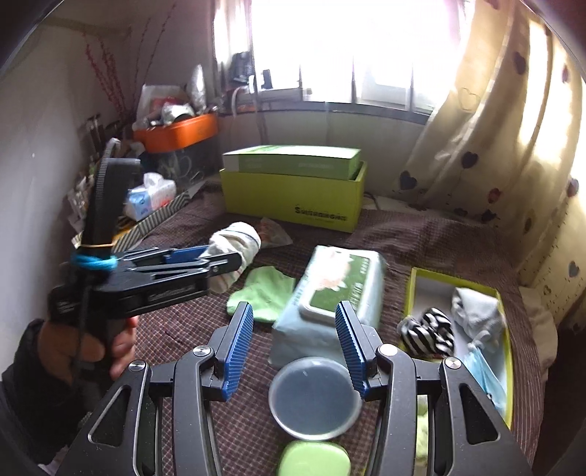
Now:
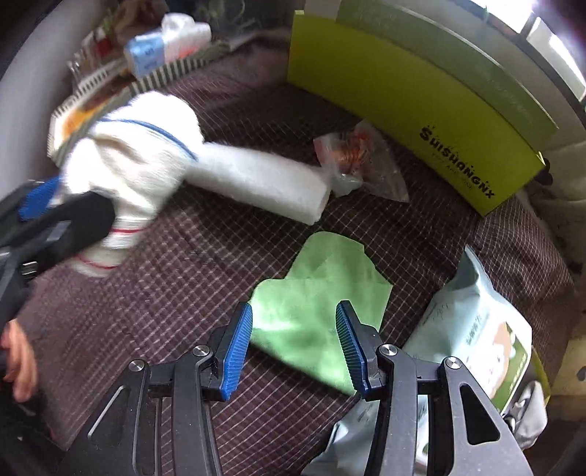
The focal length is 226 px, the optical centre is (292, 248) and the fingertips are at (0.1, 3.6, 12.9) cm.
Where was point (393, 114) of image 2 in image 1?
[279, 208]
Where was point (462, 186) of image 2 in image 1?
[327, 224]
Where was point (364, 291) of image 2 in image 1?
[279, 283]
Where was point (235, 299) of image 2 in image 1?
[221, 303]
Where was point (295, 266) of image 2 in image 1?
[245, 283]
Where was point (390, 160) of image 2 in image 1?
[280, 229]
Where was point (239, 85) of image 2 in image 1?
[202, 219]
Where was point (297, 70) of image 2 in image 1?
[231, 203]
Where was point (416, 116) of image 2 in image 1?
[289, 203]
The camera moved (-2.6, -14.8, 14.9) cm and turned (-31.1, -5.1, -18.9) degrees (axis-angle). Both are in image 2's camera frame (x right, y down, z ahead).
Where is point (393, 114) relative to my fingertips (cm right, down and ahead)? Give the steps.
In image 1: (279, 208)
Lens distortion: too large to triangulate
Estimated depth ≈ 16.7 cm
Right of the camera ≈ 9.4 cm
Down from the camera ≈ -12.5 cm
From the fingertips = (right, down, depth) - fingertips = (9.4, -12.5, 16.7) - (0.1, 3.6, 12.9) = (9.3, -16.1, 3.8) cm
Is that point where the fingertips would close? no
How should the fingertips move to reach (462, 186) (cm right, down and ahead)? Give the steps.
In image 1: (327, 224)
Lens distortion: too large to triangulate
Estimated depth ≈ 16.8 cm
Right of the camera ≈ 16.6 cm
Down from the camera ≈ -6.0 cm
From the fingertips = (right, down, depth) - fingertips = (16.6, -6.0, 16.8) - (0.1, 3.6, 12.9) = (16.5, -9.6, 3.9) cm
Is that point where the fingertips would close? no
